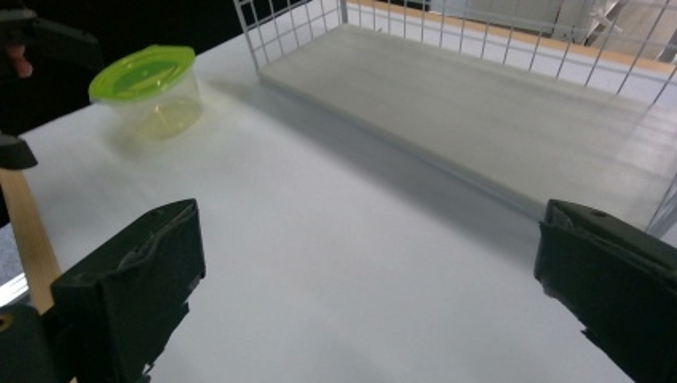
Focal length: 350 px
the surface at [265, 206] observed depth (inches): 11.3
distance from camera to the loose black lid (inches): not in this picture
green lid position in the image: [149, 88]
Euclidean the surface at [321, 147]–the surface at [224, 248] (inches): 5.0
